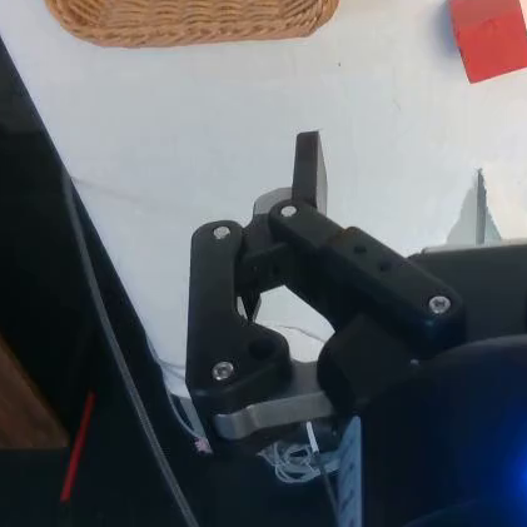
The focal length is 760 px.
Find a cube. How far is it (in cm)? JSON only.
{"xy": [491, 28], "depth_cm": 53.1}
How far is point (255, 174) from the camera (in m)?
0.703
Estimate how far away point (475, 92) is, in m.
0.633
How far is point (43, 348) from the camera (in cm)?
126.3
